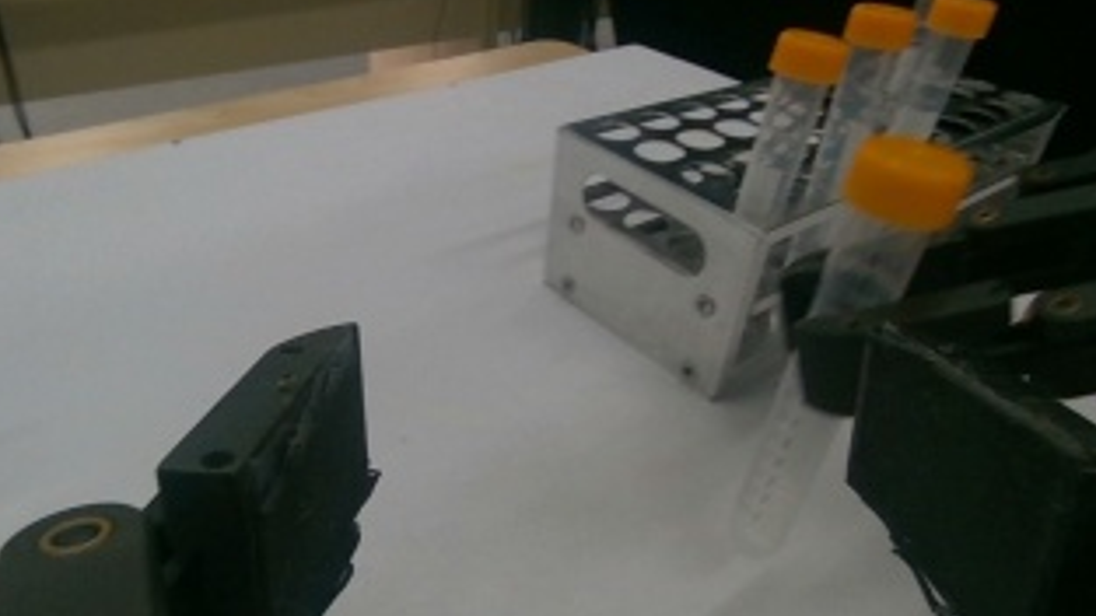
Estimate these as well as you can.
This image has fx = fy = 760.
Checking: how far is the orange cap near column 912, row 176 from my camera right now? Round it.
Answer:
14 cm.
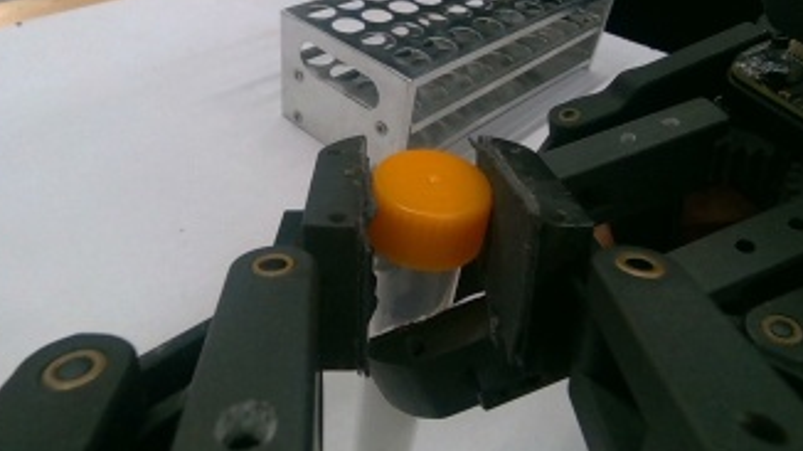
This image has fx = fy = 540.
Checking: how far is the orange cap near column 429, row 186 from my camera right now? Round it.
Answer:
10 cm.
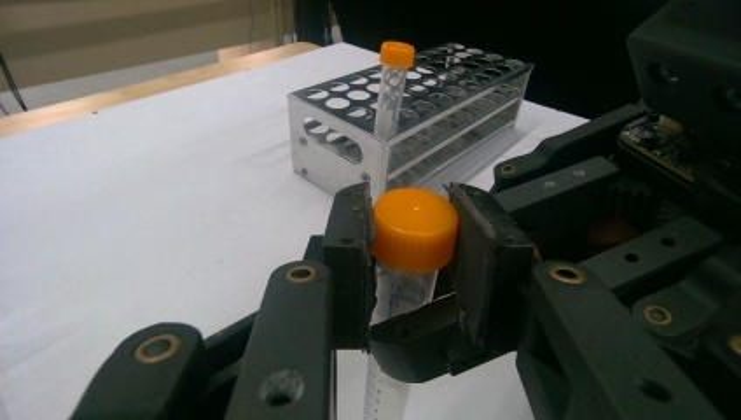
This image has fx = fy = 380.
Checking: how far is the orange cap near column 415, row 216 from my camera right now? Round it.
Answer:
10 cm.
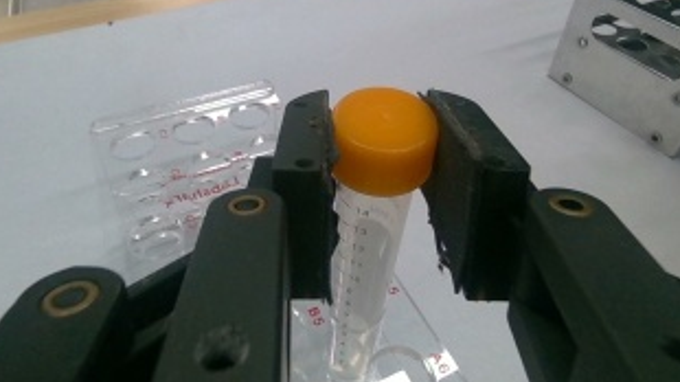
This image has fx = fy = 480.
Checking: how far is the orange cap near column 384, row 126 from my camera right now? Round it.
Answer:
9 cm.
